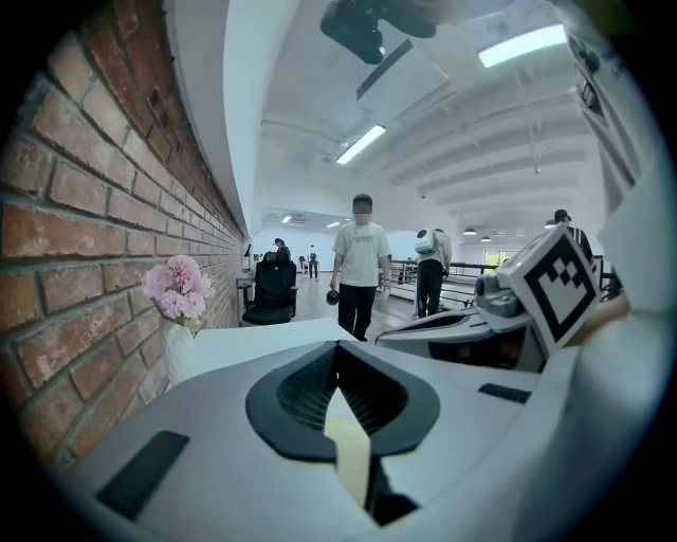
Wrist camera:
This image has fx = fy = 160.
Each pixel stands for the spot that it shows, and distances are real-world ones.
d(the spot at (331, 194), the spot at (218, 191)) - 3.0 metres.
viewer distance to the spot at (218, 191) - 0.8 metres.
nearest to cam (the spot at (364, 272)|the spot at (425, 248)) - The spot at (364, 272).
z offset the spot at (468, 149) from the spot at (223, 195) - 1.6 metres.
